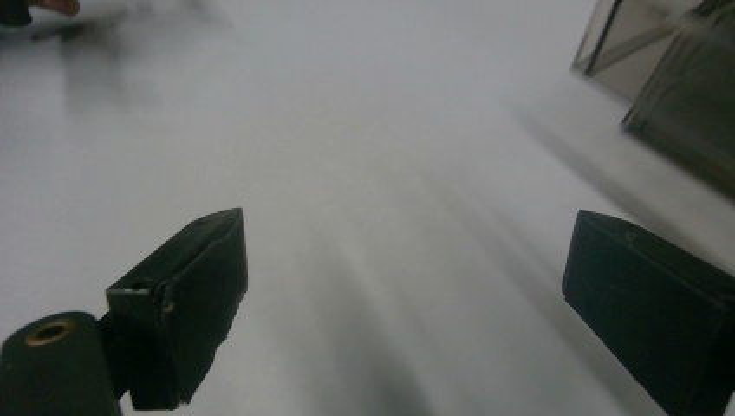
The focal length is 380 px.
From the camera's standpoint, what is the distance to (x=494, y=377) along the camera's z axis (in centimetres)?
14.1

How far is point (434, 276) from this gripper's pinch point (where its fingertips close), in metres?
0.06

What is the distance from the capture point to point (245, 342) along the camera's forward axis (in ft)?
0.52

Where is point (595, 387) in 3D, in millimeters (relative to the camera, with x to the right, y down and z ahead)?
(83, 66, 136)

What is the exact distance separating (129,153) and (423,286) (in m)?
0.20

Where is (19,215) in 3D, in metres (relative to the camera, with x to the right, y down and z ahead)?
(-0.194, 0.005, 0.209)

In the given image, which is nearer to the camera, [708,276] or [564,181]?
[708,276]

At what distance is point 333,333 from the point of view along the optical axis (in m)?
0.16

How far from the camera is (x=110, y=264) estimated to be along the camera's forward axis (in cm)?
18.6

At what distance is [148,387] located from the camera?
62 millimetres

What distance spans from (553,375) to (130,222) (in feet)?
0.70

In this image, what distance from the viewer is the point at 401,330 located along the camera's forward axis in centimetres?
15.5

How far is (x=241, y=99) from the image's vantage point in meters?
0.26

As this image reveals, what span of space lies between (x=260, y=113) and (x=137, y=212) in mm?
94

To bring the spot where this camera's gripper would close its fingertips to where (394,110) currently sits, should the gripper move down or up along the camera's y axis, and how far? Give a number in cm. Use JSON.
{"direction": "up", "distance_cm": 6.7}

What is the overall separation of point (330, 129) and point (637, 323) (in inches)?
7.40

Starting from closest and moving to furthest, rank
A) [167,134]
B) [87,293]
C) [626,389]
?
[626,389], [87,293], [167,134]

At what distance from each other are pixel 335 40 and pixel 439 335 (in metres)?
0.23

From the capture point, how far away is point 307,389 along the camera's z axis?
14.5cm

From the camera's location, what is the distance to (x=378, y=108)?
238 millimetres

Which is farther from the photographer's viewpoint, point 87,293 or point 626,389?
point 87,293

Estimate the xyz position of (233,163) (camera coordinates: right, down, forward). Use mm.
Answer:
(-78, -26, 220)

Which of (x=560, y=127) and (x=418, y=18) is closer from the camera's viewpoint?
(x=560, y=127)

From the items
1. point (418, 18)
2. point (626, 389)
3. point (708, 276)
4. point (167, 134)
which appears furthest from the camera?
point (418, 18)

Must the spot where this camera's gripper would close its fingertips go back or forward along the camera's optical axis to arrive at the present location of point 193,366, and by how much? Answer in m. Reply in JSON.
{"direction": "back", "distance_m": 0.045}

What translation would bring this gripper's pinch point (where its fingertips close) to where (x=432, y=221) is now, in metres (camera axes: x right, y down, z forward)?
(0.023, 0.000, 0.072)

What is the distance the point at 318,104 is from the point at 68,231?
0.515 ft
